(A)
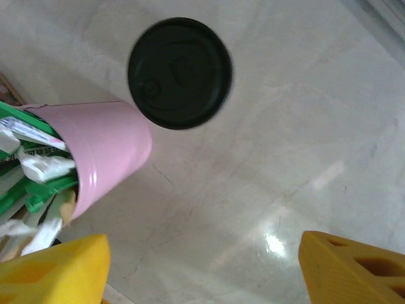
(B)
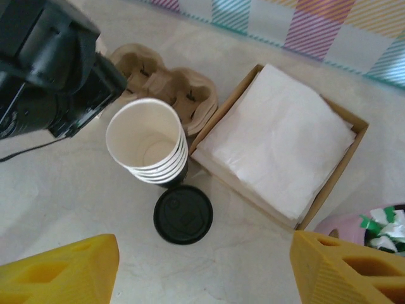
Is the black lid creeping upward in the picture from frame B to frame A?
Yes.
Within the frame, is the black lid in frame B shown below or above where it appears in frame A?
Below.
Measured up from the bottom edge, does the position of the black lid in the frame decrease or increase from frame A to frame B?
Decrease.
